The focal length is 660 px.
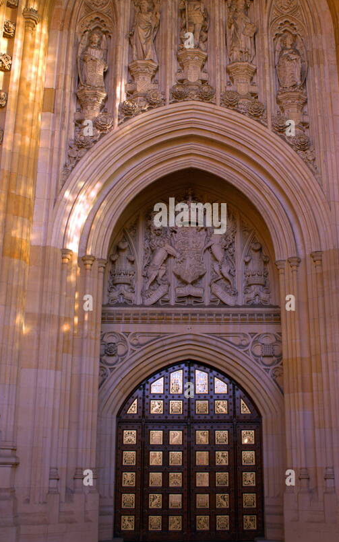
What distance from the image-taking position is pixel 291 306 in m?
13.6

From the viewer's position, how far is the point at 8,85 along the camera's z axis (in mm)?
13520

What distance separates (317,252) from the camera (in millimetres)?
13469

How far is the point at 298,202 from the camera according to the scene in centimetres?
1392

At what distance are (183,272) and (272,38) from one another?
6030 millimetres

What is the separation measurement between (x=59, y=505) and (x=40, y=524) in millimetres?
516

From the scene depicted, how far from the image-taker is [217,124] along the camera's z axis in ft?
48.1

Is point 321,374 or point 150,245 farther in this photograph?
point 150,245

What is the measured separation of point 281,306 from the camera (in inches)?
541

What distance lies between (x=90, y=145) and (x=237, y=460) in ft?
24.6

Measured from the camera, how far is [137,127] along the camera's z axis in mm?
14518

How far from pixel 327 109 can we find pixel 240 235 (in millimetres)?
3507

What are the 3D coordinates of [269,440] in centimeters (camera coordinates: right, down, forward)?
(213, 358, 1409)

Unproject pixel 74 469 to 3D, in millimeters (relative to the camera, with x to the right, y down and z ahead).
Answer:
(-1786, 3750, 12697)

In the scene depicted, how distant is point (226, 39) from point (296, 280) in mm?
6162

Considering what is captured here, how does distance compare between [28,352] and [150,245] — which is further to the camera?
[150,245]

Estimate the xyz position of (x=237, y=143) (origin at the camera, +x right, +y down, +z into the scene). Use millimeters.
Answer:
(1514, -2840, 14578)

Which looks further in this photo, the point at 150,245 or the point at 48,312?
the point at 150,245

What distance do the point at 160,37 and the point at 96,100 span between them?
243 centimetres

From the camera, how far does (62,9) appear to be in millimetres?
15174

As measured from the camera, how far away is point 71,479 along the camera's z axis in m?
12.7
